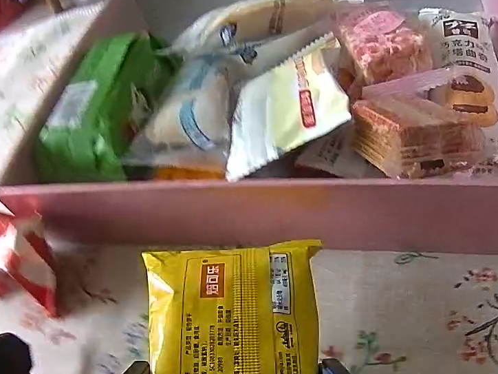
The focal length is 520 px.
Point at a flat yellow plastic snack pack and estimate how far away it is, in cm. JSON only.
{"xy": [236, 358], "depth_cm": 13.3}
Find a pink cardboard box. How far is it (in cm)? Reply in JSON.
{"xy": [305, 220], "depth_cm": 20.0}
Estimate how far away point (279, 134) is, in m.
0.215
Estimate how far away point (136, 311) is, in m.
0.226
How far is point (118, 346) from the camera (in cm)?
21.9
